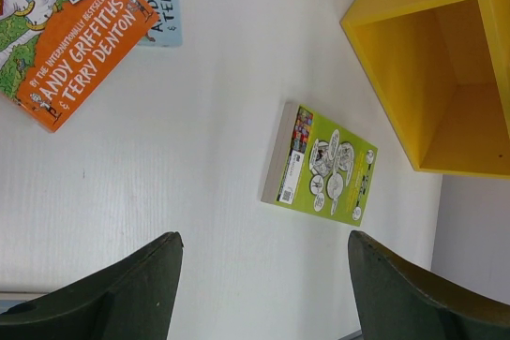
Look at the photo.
Prompt: If the orange book at <43, 34> gets picked up only if it is not closer to the camera than the green book at <320, 172>, does the orange book at <43, 34> get picked up?
Response: No.

Prompt: From the camera's view, the green book at <320, 172> is on which side of the orange book at <43, 34>: left or right?
Response: Right.

Prompt: Stretching a string straight from the camera to each, which of the orange book at <43, 34> or the green book at <320, 172> needs more string?
Response: The green book.

Prompt: When pixel columns are numbered from the left, which object has the smaller column index, the orange book at <43, 34> or the green book at <320, 172>?
Response: The orange book.

Prompt: If a level laser beam moves upward across the image from its bottom, which of the green book at <320, 172> or the orange book at <43, 34> does it cross first?
Response: The green book.

